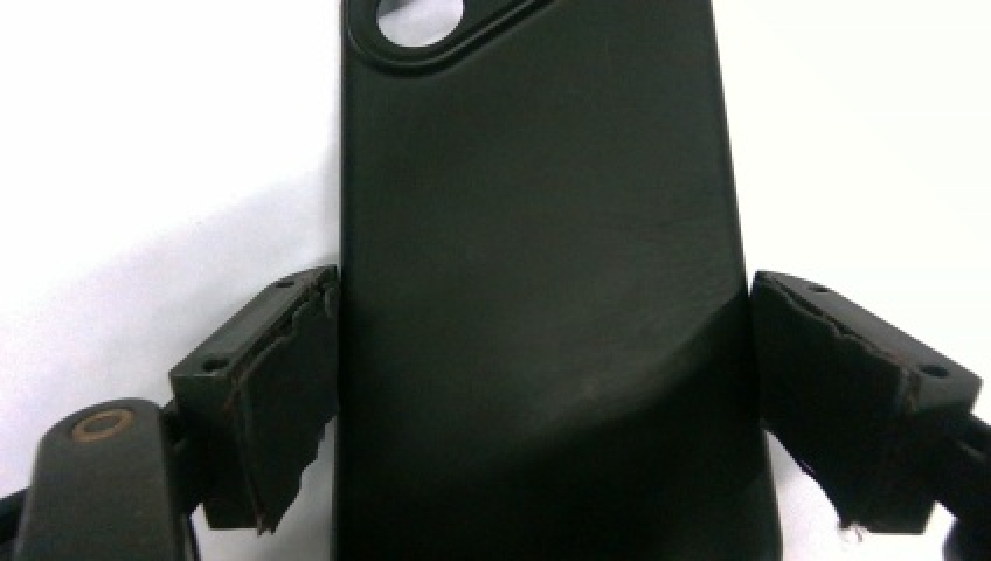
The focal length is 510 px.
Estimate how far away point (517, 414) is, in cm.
8.1
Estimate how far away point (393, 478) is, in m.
0.081
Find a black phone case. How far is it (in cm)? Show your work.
Position in the image: (552, 438)
Opposite edges: (344, 280), (744, 280)
Apparent size = 744 - 344 = 400 px
True size ≈ 6.7 cm
Depth = focal length * true size / apparent size = 510 * 6.7 / 400 = 8.5 cm
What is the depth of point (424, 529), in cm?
8.1
